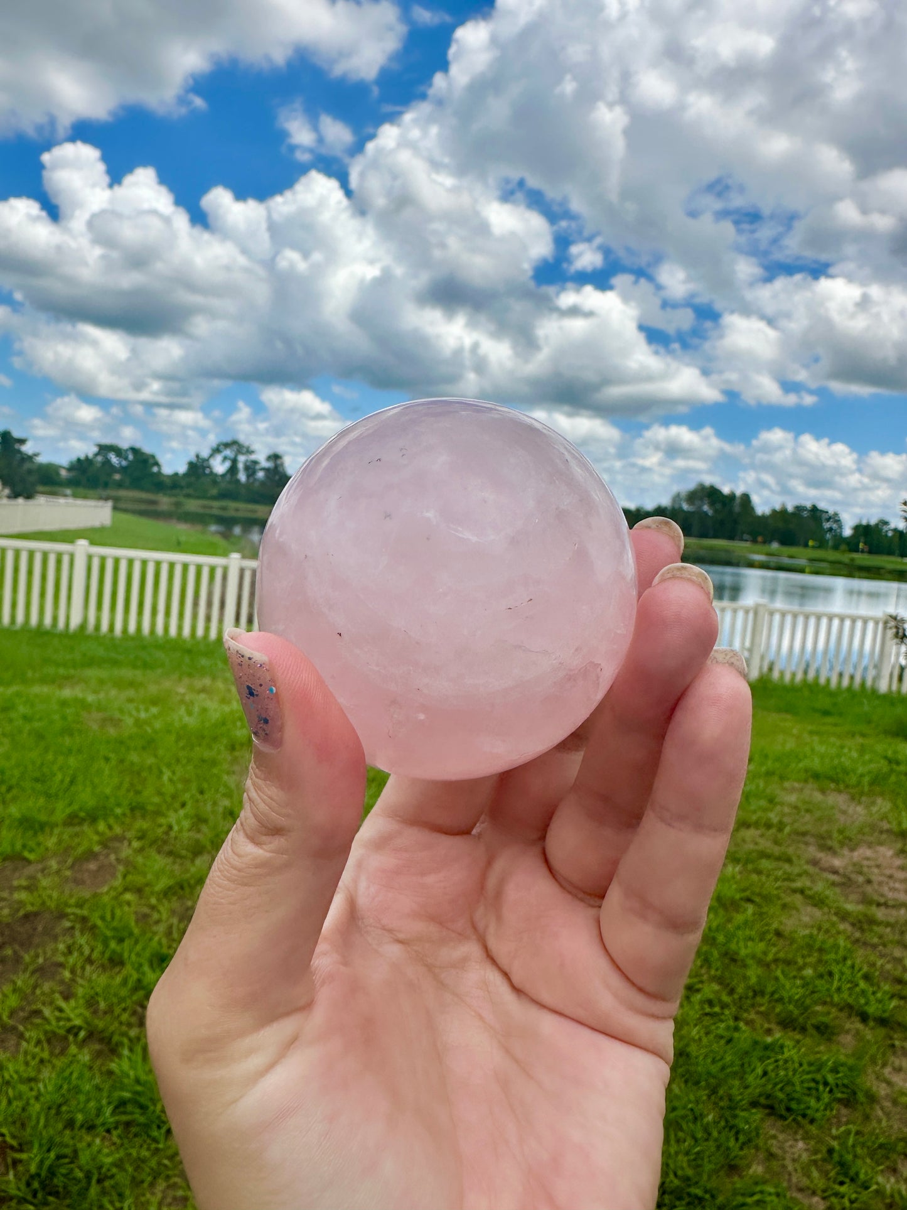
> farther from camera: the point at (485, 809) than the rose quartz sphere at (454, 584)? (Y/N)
Y
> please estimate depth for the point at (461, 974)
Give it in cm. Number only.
23.0
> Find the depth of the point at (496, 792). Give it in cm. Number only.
25.8
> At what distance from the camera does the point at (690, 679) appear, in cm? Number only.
20.9
